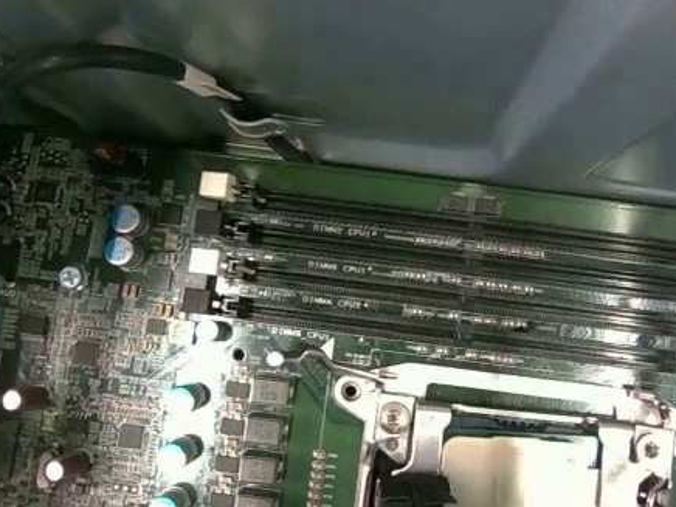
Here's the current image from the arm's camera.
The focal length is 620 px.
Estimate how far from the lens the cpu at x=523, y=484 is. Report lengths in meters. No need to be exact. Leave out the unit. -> 0.16
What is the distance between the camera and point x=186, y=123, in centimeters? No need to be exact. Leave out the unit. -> 16
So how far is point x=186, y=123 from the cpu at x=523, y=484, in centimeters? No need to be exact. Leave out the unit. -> 13
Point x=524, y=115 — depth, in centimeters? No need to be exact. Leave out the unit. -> 13
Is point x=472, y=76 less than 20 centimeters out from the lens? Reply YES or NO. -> YES
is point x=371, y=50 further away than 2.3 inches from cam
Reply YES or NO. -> YES
